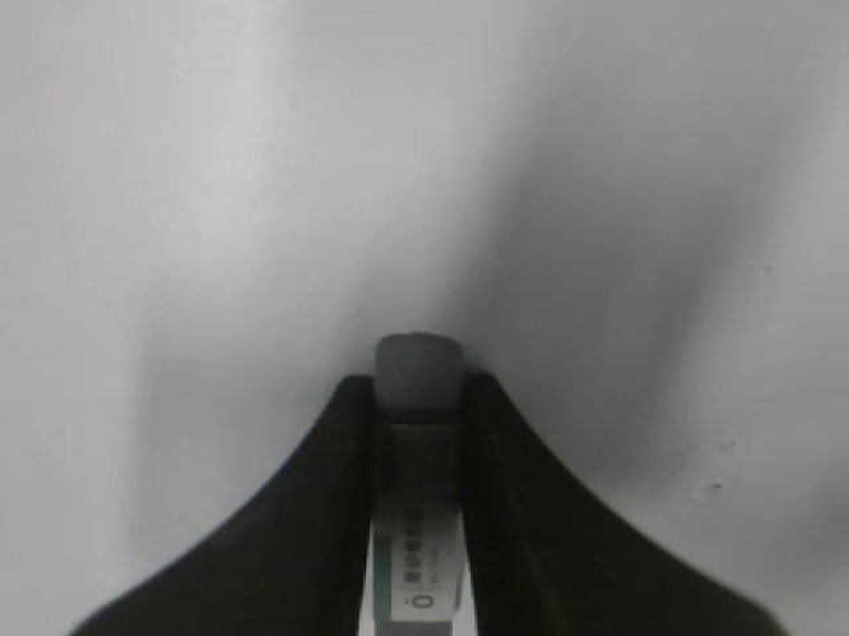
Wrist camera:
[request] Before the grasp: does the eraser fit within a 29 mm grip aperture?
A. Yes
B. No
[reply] A. Yes
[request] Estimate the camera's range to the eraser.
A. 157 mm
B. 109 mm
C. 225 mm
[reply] B. 109 mm
